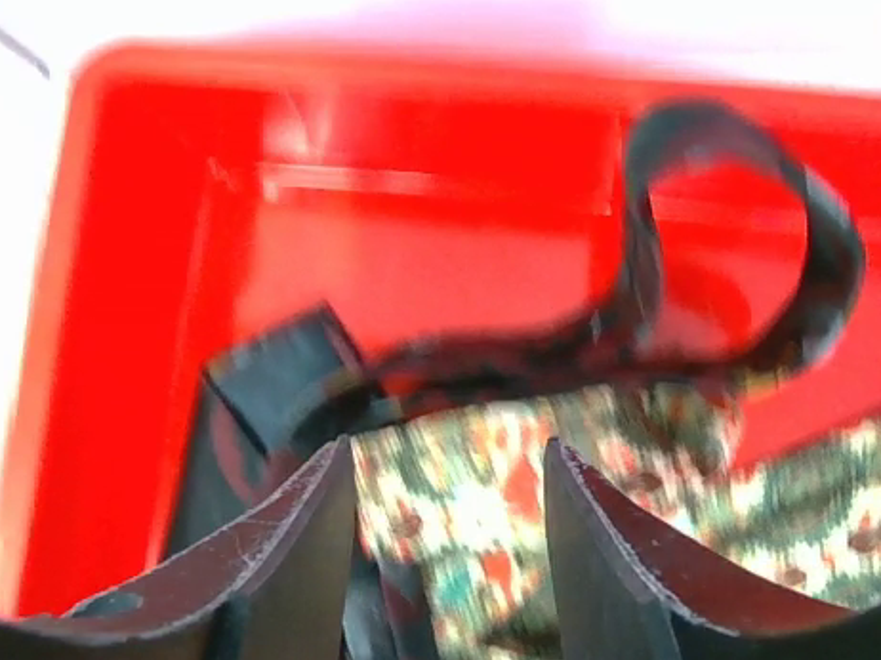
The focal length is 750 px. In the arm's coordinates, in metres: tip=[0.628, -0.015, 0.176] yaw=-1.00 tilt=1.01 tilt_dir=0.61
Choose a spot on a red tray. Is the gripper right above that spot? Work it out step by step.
Red tray: pixel (243, 184)
Where the gripper would land: (478, 463)
Gap right in the image ~ -0.100 m
Gap up in the image ~ 0.119 m
Image right, in the arm's axes = (cos(yaw), sin(yaw)) = (cos(-1.00), sin(-1.00)) = (0.540, -0.841)
Image up, in the arm's axes = (-sin(yaw), cos(yaw)) = (0.841, 0.540)
Move = gap right * image right + gap up * image up = -0.100 * (0.540, -0.841) + 0.119 * (0.841, 0.540) = (0.046, 0.148) m
Target = tip + move = (0.628, -0.015) + (0.046, 0.148) = (0.674, 0.133) m
Length of the move = sqrt(0.046**2 + 0.148**2) = 0.155 m
Lined up (within 0.02 m)? 0.155 >= 0.02, so no
